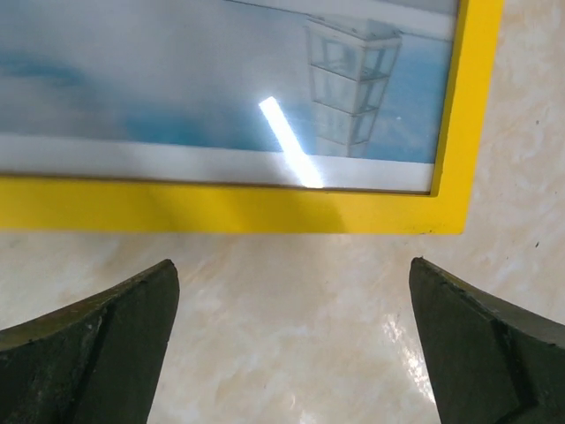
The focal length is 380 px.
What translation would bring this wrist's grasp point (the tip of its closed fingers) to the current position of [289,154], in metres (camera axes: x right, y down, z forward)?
(-0.001, -0.050, 0.042)

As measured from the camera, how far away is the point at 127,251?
0.184 m

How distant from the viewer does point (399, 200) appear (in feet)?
0.677

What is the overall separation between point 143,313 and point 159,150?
3.39 inches

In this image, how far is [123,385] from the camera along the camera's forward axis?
102mm

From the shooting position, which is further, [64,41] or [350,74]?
[350,74]

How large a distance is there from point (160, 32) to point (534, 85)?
206mm

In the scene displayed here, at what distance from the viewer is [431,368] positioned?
0.122 metres

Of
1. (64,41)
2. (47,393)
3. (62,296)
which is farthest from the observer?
(62,296)

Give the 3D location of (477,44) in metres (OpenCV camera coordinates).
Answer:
(0.103, -0.088, 0.195)

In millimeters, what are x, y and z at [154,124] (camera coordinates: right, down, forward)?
(-57, -39, 174)

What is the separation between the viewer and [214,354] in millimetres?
206

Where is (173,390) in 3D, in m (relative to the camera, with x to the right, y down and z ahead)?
(-0.058, 0.096, 0.206)

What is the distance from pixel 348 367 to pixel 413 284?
11.0 cm

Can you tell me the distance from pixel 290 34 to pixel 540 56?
149mm

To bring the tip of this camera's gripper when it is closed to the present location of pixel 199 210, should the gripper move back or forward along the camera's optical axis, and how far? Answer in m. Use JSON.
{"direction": "forward", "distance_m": 0.035}

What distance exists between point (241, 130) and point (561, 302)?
9.96 inches

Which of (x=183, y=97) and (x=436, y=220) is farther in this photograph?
(x=436, y=220)

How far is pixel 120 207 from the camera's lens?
175 millimetres

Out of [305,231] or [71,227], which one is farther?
[305,231]

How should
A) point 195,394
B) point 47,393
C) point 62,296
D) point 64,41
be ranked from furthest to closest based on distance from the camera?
point 195,394 > point 62,296 > point 64,41 > point 47,393

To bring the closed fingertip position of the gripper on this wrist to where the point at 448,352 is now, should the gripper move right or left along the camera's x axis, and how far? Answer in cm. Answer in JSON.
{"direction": "right", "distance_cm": 4.4}

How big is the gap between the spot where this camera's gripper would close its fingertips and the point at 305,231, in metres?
0.053

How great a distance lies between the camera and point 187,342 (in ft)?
0.661

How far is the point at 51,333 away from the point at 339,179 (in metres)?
0.149

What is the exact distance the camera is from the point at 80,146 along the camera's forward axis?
170 mm

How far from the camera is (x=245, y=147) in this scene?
185 mm
